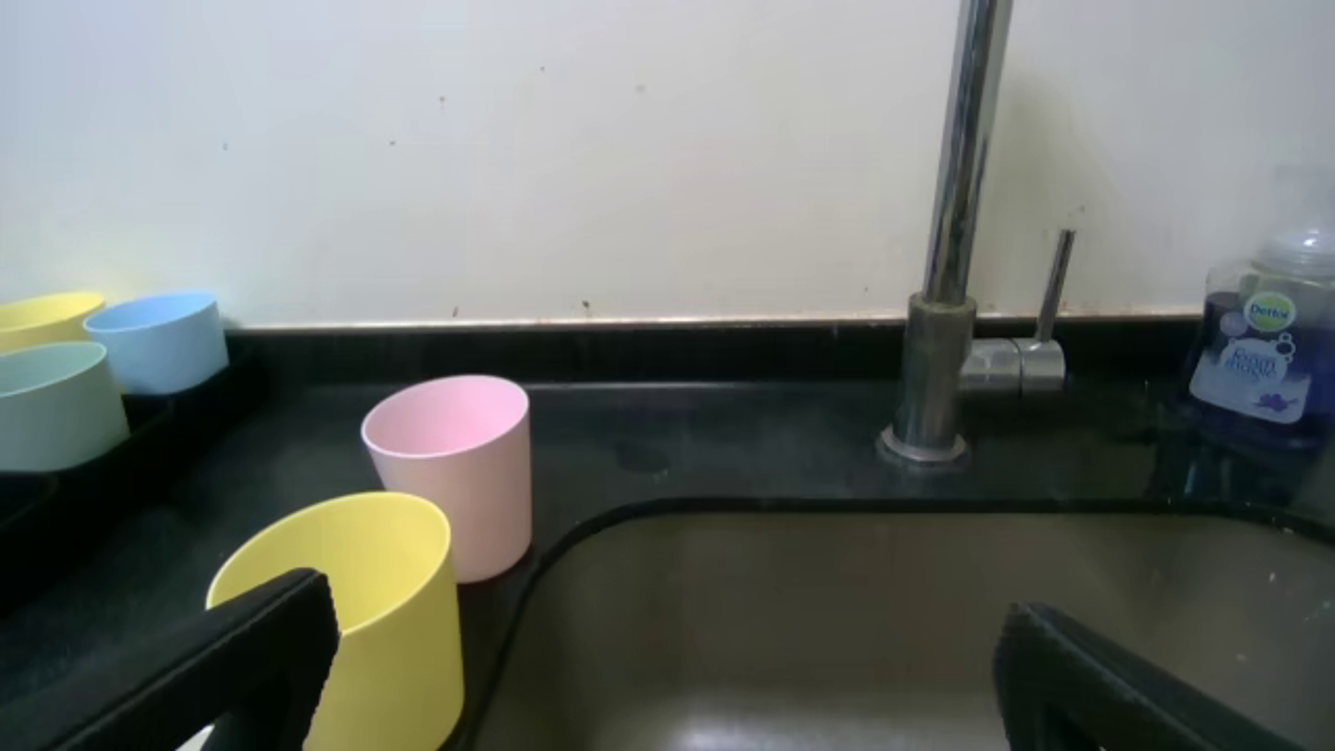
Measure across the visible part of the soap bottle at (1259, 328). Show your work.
True span ≈ 12.4 cm
Edges: (1259, 249), (1259, 445)
Span in the image = 445 - 249 = 196 px
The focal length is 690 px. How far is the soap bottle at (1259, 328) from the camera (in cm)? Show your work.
Depth = focal length * true span / span in the image = 690 * 12.4 / 196 = 43.7 cm
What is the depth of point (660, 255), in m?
0.496
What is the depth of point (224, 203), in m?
0.493
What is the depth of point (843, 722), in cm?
44.9
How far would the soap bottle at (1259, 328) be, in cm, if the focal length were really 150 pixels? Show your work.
Depth = focal length * true span / span in the image = 150 * 12.4 / 196 = 9.5 cm
